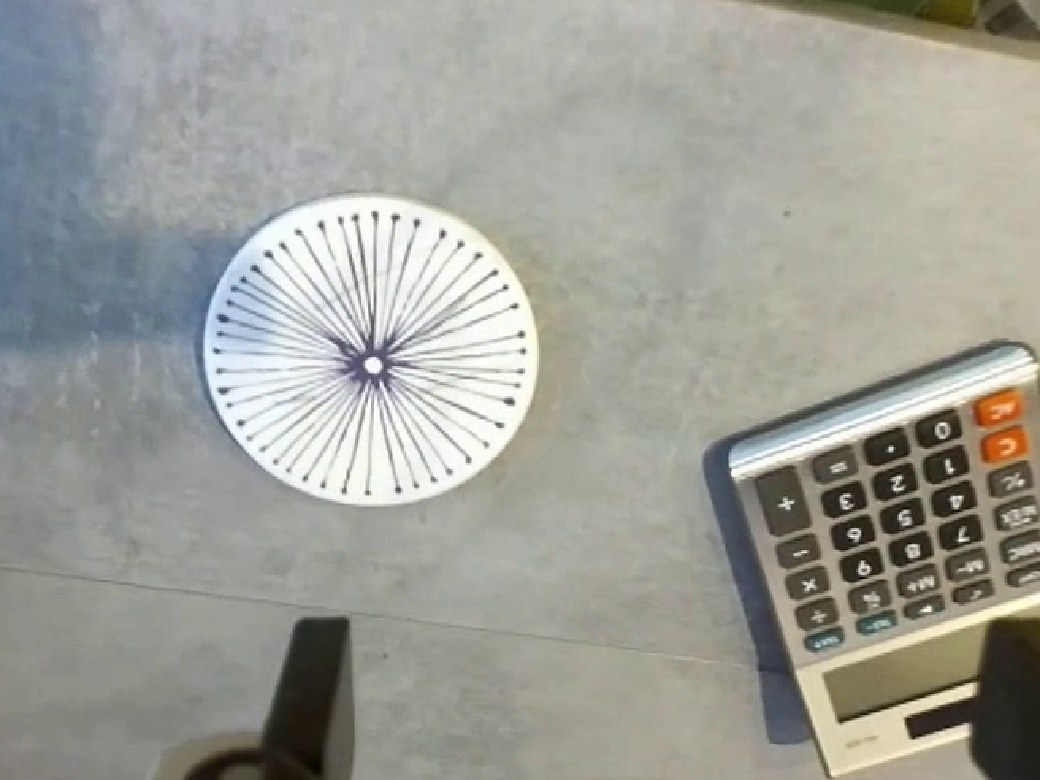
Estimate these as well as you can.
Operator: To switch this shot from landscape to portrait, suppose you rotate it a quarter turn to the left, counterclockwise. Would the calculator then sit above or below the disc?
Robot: above
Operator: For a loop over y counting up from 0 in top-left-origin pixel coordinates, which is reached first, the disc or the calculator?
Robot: the disc
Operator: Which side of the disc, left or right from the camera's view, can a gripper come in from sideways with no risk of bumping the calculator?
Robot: left
